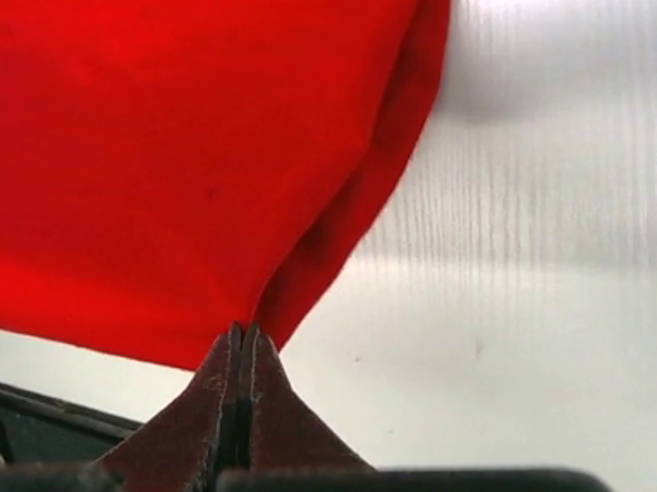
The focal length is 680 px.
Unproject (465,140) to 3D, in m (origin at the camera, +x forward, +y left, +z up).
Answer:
(0.261, -0.051, 0.040)

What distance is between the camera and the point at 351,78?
0.848 feet

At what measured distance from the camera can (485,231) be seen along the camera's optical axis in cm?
26.9

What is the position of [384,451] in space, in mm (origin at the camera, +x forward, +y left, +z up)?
(329, -27, -99)

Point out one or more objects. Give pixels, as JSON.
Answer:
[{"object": "red cloth", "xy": [167, 131]}]

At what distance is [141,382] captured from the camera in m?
0.406

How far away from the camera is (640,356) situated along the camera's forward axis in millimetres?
255

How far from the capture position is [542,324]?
0.269 m

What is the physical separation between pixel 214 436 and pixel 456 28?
0.202 m

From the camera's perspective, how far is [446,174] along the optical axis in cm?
26.9

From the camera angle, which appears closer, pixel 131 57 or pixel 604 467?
pixel 604 467

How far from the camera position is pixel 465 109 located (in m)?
0.257

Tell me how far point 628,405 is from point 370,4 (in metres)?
0.180

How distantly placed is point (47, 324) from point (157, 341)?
4.4 cm

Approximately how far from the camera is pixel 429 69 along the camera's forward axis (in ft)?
0.835

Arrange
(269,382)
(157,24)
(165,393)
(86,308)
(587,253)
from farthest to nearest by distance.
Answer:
(165,393) → (157,24) → (587,253) → (86,308) → (269,382)

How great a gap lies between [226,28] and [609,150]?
0.527ft

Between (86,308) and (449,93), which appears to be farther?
(449,93)
